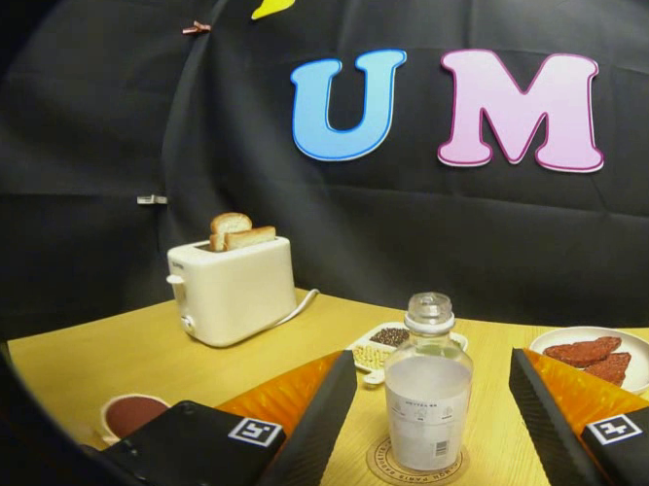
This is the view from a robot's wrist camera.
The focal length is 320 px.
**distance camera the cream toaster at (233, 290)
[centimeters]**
47 centimeters

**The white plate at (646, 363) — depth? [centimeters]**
22 centimeters

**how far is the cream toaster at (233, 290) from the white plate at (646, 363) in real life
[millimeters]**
595 millimeters

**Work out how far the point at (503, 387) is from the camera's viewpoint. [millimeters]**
291 millimeters

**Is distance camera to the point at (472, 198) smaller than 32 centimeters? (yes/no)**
No

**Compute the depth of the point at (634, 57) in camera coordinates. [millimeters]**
310 millimeters

